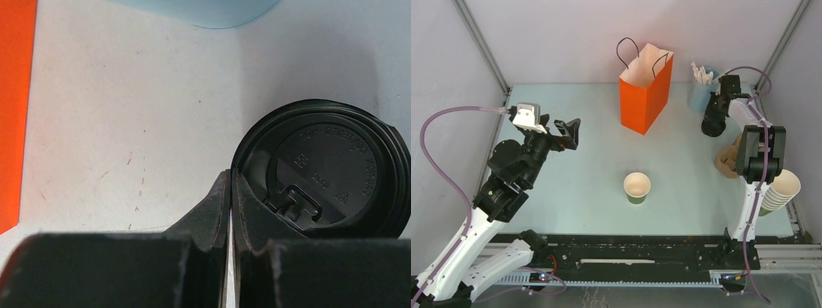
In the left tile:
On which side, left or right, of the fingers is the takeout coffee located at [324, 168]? right
